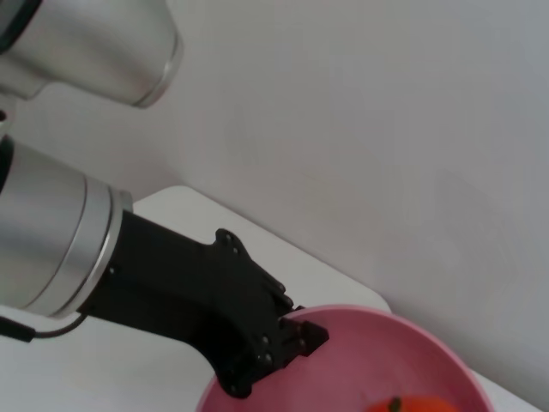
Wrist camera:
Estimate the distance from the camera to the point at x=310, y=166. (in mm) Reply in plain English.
The camera depth at the point at x=310, y=166 is 556 mm.
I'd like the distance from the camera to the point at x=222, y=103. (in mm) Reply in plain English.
The camera depth at the point at x=222, y=103 is 618 mm.
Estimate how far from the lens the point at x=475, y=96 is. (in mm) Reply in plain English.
Measured from the camera, the point at x=475, y=96 is 391 mm away.
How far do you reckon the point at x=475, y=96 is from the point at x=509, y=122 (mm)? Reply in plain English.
The segment joining the point at x=475, y=96 and the point at x=509, y=122 has a length of 31 mm.
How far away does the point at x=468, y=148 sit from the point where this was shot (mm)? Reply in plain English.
The point at x=468, y=148 lies at roughly 413 mm from the camera.
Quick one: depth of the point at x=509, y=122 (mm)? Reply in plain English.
The point at x=509, y=122 is at a depth of 380 mm.
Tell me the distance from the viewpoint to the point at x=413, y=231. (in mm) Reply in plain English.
The distance from the camera to the point at x=413, y=231 is 492 mm.
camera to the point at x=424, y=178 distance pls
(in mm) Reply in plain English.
The point at x=424, y=178 appears at a camera distance of 458 mm.
